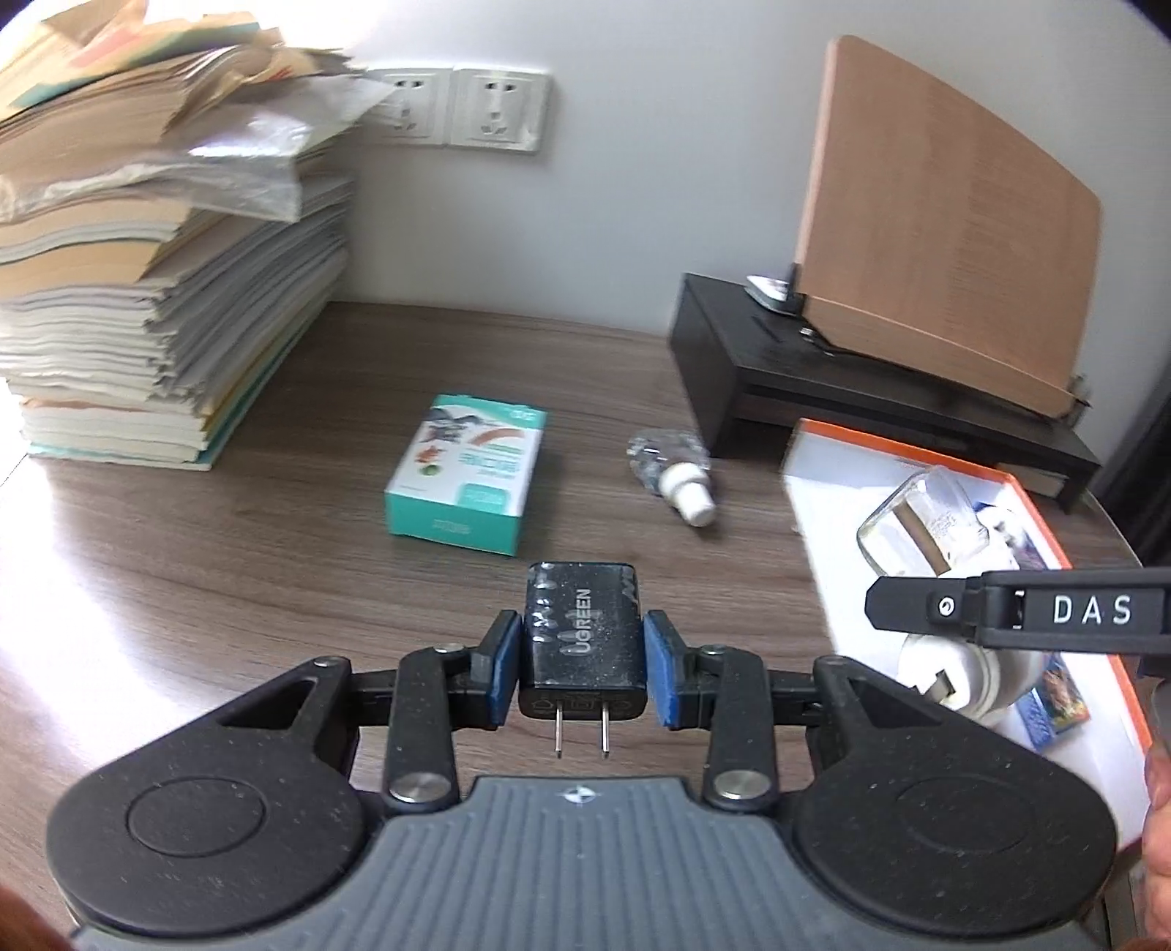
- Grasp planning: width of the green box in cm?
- 7.3 centimeters.
